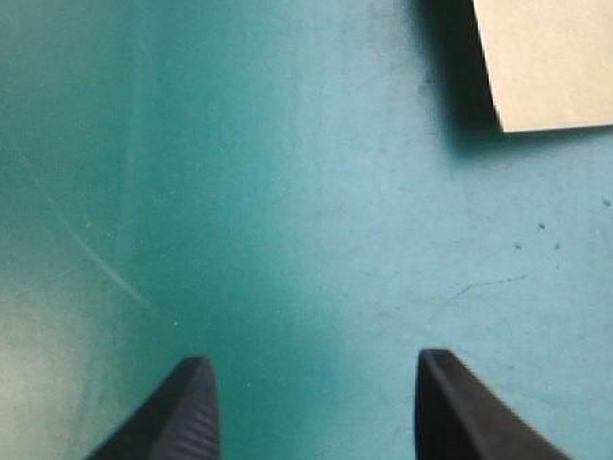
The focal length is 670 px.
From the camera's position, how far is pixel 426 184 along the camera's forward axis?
28.8cm

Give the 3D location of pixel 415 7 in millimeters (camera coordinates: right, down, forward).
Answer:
(48, -98, 298)

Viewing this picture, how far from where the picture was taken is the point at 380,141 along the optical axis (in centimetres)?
29.0

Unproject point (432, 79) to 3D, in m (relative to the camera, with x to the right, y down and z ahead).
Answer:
(0.055, -0.066, 0.294)

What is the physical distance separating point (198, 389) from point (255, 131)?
19.8 centimetres

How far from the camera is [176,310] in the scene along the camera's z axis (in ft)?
0.917

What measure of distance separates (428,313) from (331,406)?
0.055 m

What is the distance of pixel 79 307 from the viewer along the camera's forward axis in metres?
0.279

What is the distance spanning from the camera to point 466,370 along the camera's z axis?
10.7 cm

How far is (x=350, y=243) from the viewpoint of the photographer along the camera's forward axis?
28.5cm

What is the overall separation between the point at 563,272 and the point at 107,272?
0.190m

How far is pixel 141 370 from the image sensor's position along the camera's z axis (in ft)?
0.906

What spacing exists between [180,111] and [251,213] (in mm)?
54

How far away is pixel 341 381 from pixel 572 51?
6.87 inches

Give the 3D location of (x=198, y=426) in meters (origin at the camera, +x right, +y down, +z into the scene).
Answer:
(-0.016, 0.029, 0.101)

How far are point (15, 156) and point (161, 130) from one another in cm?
6.2

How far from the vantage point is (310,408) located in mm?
276

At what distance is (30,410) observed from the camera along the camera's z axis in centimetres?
27.3
